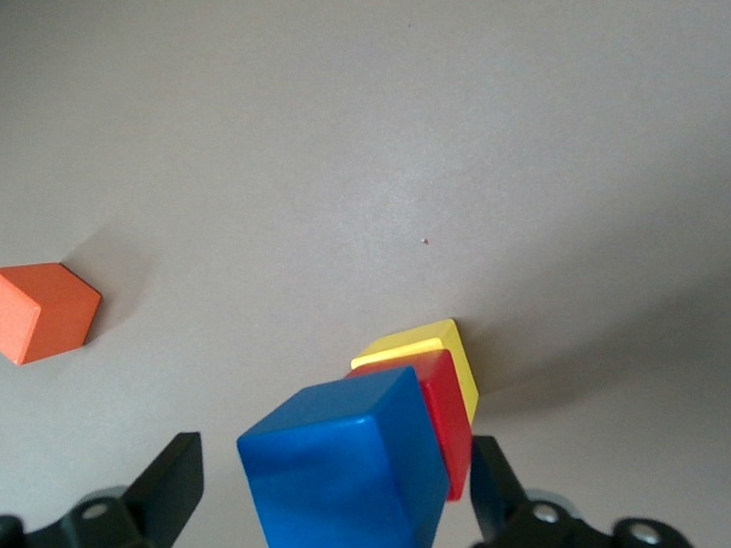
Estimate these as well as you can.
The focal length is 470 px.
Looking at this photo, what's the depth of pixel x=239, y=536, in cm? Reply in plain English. Maybe 33.8cm.
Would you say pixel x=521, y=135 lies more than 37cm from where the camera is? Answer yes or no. No
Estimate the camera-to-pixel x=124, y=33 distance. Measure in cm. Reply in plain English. Depth: 32.1cm.
